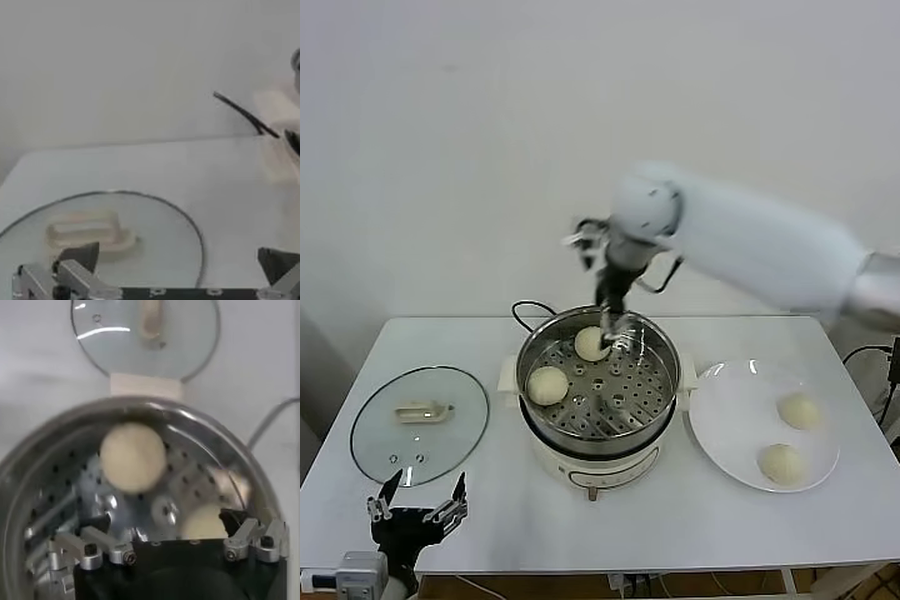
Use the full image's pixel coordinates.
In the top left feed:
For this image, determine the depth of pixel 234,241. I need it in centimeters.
47.7 cm
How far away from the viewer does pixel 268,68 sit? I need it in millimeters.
666 mm
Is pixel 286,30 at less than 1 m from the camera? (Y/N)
Y
